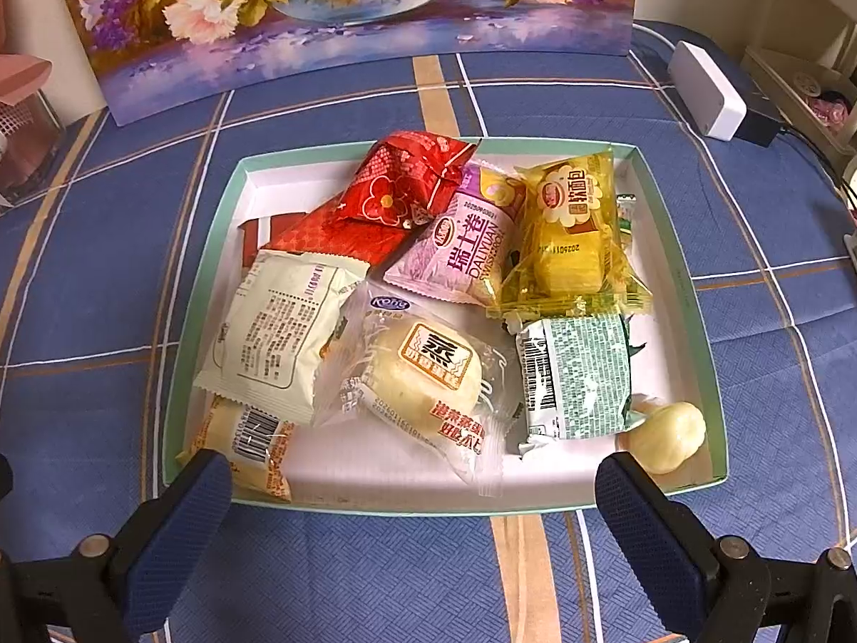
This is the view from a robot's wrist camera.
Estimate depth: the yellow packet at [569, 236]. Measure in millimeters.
188 millimeters.
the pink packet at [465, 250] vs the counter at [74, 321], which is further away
The counter.
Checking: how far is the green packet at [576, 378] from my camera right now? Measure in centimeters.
18.8 centimeters.
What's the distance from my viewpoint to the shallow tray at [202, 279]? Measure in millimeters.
253 millimeters.
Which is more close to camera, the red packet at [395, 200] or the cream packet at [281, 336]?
The cream packet.
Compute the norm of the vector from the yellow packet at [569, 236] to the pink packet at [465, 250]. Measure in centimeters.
6.1 centimeters.
